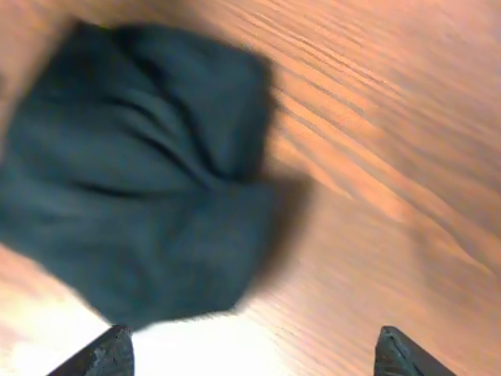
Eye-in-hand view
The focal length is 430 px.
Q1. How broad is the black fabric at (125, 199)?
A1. 18.0 centimeters

